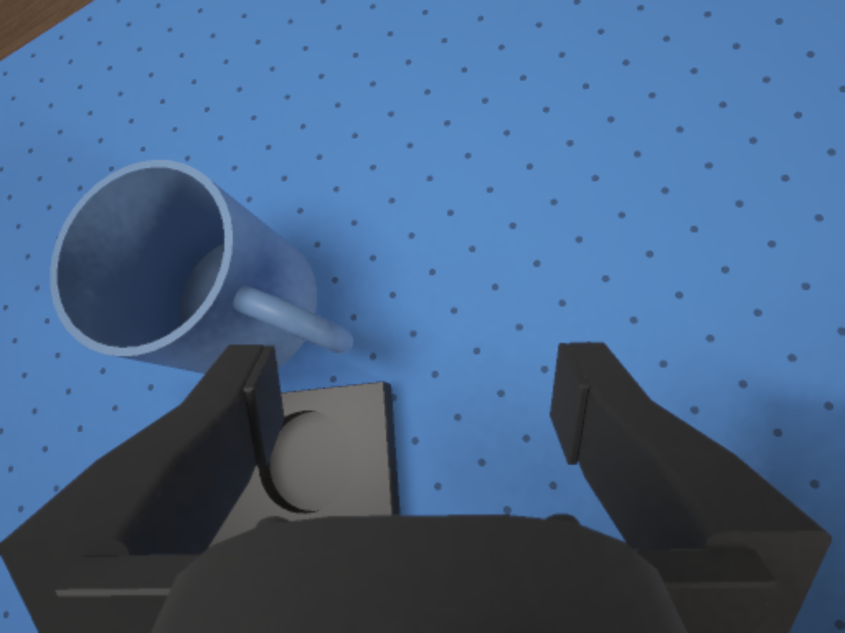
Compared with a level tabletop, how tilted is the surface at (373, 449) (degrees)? 0
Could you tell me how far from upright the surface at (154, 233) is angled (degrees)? 0
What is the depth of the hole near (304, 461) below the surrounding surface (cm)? 1.0
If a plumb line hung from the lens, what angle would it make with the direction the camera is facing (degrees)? 17
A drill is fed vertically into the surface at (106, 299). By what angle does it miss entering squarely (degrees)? 90
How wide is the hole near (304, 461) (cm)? 4.2
